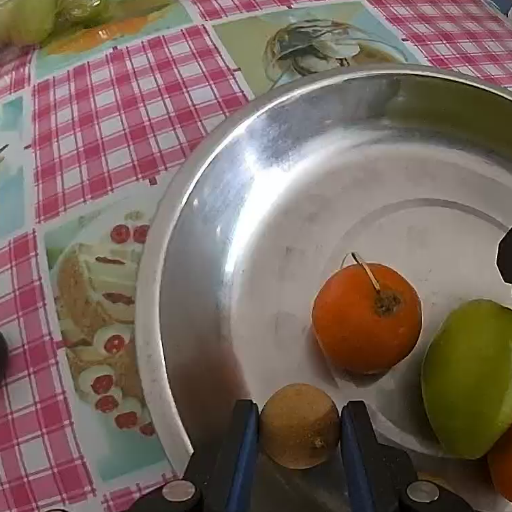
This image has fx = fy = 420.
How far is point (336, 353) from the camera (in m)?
0.133
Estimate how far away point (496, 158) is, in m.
0.186
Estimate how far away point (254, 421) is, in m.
0.106
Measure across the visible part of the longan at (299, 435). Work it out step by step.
True size ≈ 2.5 cm
Endpoints: (299, 383), (299, 470)
Apparent size = 470 - 383 = 87 px
